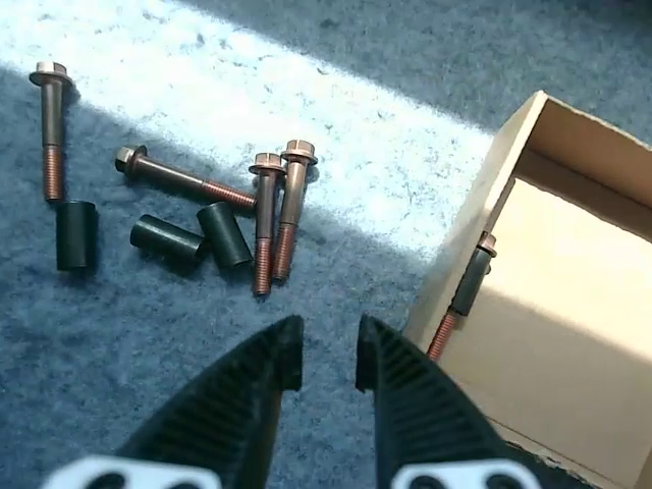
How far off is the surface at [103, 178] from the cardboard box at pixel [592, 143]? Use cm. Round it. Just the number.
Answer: 26
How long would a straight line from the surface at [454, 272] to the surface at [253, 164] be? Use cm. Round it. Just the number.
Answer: 12
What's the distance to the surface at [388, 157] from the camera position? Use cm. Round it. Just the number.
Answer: 26
